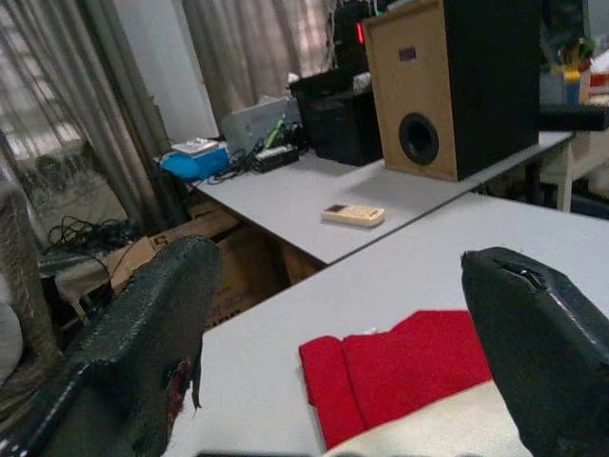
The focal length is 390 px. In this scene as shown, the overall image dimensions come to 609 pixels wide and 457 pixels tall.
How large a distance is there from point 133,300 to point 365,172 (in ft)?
2.880

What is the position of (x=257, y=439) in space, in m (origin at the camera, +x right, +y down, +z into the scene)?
(-0.044, 0.185, 0.343)

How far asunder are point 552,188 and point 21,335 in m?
1.346

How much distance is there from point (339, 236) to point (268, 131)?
28.07 inches

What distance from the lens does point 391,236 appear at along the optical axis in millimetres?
622

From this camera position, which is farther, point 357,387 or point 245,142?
point 245,142

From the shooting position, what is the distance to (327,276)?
561mm

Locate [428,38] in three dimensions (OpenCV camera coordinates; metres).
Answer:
(0.212, -0.337, 0.669)

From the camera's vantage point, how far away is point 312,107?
41.79 inches

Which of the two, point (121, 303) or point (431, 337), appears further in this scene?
point (431, 337)

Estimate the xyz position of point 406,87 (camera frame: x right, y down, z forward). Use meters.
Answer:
(0.198, -0.287, 0.763)

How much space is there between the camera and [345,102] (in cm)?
91.0

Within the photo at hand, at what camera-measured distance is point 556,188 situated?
3.063 ft

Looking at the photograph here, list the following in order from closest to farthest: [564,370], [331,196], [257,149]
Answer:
[564,370] → [331,196] → [257,149]

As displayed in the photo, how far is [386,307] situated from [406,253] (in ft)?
0.420

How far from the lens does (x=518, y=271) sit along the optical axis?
77 millimetres

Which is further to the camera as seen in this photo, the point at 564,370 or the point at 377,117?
the point at 377,117

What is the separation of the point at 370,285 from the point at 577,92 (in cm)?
79.3

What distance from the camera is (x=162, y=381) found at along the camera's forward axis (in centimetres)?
6.8

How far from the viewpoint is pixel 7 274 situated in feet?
3.038

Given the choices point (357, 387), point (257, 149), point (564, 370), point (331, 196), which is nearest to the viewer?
point (564, 370)

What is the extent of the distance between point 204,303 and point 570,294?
0.074m

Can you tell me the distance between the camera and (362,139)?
93.6cm
